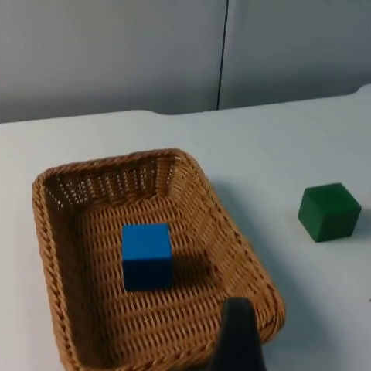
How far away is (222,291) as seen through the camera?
0.50m

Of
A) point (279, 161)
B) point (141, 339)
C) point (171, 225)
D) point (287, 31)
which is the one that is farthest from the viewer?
point (287, 31)

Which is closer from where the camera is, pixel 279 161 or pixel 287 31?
pixel 279 161

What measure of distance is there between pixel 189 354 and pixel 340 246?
0.904ft

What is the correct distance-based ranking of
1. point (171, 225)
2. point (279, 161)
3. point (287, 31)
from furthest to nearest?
point (287, 31)
point (279, 161)
point (171, 225)

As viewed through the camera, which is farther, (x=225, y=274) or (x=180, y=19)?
(x=180, y=19)

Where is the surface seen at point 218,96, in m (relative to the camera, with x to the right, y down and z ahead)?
(0.063, -0.168, 0.895)

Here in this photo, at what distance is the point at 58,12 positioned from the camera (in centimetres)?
73.8

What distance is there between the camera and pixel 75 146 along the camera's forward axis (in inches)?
28.92

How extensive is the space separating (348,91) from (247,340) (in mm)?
947

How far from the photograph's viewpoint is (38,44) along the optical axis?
763mm

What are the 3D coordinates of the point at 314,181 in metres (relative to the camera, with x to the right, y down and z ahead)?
(0.184, -0.006, 0.678)

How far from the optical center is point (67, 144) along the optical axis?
0.74 m

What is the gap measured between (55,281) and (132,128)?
0.38 m

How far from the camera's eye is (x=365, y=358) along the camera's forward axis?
1.513 feet

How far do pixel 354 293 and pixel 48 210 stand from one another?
1.149 feet

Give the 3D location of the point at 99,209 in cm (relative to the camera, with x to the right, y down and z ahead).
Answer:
(-11.0, 3.1, 60.3)

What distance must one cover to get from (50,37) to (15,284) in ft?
1.37

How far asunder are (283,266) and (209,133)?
0.968 feet

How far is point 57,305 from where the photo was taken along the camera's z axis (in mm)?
424

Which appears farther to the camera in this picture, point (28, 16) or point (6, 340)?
point (28, 16)

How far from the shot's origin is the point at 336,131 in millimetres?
786

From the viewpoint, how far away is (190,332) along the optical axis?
0.46 metres
